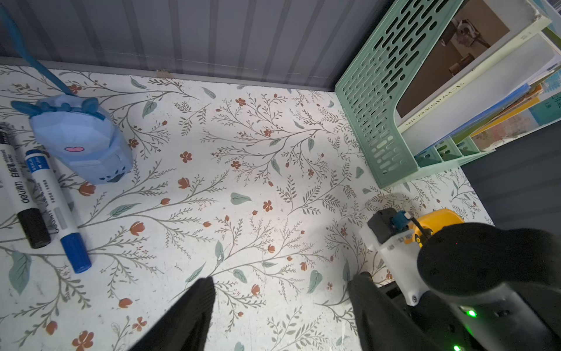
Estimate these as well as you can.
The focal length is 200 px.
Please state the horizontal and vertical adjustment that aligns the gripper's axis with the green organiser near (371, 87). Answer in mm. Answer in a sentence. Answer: Aligning the claw with the green organiser near (371, 87) in the gripper's frame takes 180 mm right and 59 mm up.
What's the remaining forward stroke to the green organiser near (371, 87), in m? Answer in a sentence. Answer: The gripper's remaining advance to be level with the green organiser near (371, 87) is 0.357 m.
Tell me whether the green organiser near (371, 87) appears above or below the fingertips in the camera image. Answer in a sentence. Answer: The green organiser near (371, 87) appears above the fingertips in the camera image.
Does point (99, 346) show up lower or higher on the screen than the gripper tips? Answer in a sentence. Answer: Point (99, 346) is lower in the 2D image.
